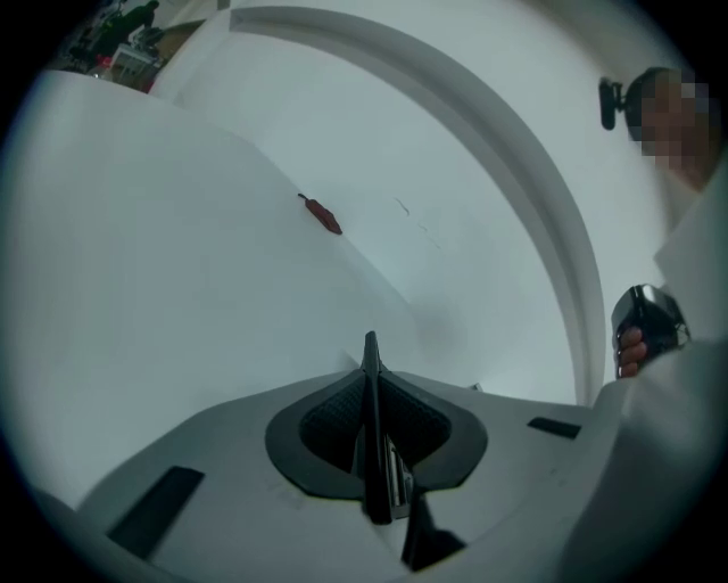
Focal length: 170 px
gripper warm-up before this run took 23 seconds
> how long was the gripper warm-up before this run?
The warm-up took 23 seconds.
> Let me check the distance from the spot near (321, 215) to the surface at (422, 337). Use mm. Number only.
583
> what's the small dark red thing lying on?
The dark red item is lying on a smooth white surface.
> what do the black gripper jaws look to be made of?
They look like black plastic or rubber.
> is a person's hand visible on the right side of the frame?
Yes, fingers are visible there.
